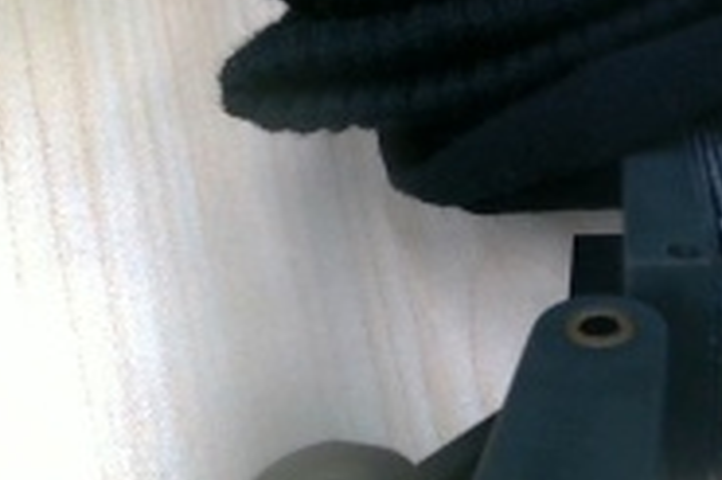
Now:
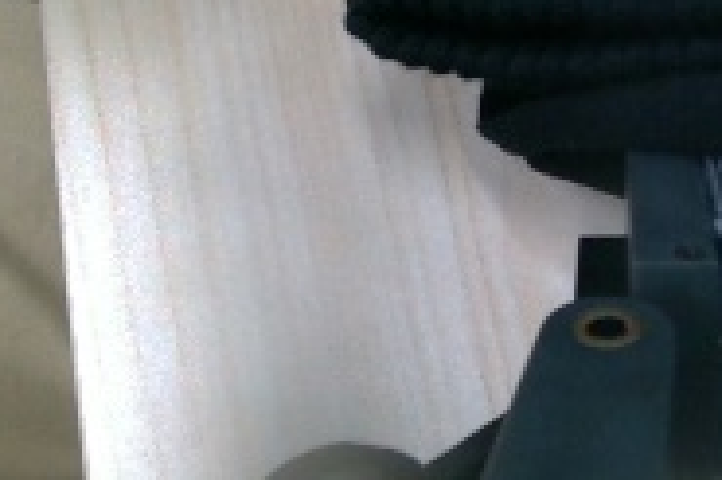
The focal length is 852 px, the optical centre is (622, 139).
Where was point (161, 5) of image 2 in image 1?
out of view
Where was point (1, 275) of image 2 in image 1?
out of view
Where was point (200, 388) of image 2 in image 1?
[93, 353]
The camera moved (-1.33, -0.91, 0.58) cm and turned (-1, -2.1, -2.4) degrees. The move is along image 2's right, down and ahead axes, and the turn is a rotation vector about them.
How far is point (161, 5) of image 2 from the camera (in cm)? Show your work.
In image 1: out of view, so can't triangulate
Depth ≈ 14.5 cm
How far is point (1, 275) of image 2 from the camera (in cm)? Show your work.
In image 1: out of view, so can't triangulate
Depth ≈ 24.2 cm
